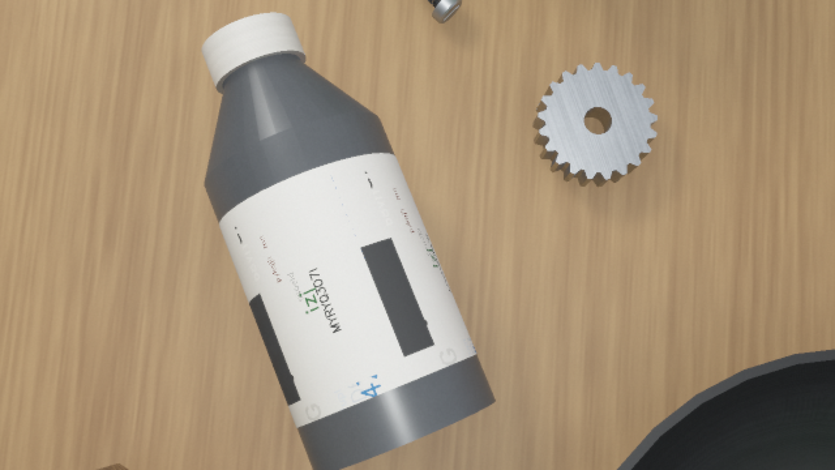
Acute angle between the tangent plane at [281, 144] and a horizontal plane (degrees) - 4°
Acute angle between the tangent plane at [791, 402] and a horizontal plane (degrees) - 47°
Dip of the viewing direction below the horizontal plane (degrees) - 81°
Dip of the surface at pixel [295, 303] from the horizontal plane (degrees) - 30°
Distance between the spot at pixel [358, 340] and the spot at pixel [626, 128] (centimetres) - 12.2 centimetres
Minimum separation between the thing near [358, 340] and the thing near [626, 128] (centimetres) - 5.1 centimetres
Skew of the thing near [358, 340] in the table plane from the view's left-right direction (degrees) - 68°
